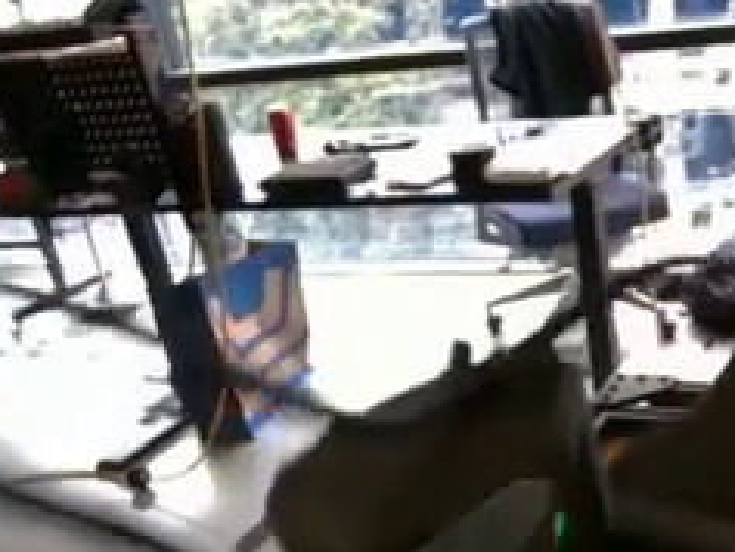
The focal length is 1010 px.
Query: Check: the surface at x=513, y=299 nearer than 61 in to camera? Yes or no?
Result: No.
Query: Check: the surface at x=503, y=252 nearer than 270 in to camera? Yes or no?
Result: Yes.
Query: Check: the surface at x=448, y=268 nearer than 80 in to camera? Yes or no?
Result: No.
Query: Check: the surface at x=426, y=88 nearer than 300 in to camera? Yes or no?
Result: Yes.
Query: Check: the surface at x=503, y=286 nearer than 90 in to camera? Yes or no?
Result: No.
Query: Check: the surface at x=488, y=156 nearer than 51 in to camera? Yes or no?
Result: No.
